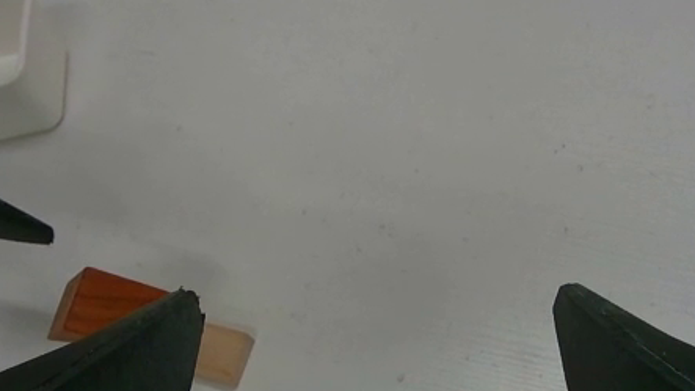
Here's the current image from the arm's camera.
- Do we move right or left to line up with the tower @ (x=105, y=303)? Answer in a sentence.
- To bring the tool in line with the tower @ (x=105, y=303), nudge it left.
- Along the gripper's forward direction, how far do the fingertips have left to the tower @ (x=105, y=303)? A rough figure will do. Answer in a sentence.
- The remaining forward travel before the fingers are even with the tower @ (x=105, y=303) is 7 centimetres.
